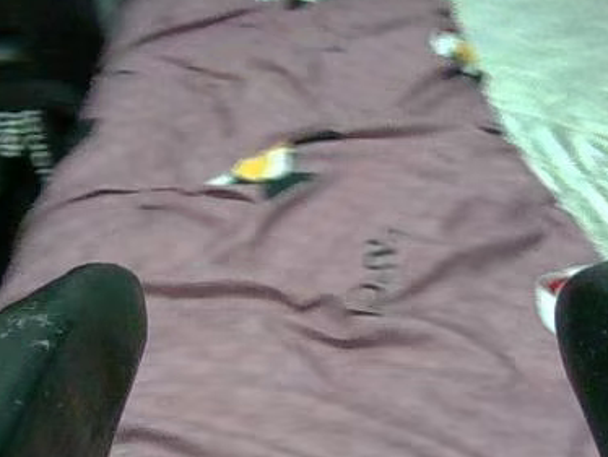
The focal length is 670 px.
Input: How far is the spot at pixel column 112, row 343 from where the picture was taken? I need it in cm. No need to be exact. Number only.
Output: 9
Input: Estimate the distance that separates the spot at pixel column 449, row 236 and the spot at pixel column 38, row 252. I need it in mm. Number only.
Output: 350
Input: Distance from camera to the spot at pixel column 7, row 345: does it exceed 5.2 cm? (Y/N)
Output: Y.
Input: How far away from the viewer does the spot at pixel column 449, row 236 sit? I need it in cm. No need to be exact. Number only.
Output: 50
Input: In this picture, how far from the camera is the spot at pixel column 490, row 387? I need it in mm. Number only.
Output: 397
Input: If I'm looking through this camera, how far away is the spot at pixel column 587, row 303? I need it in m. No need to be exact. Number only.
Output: 0.09
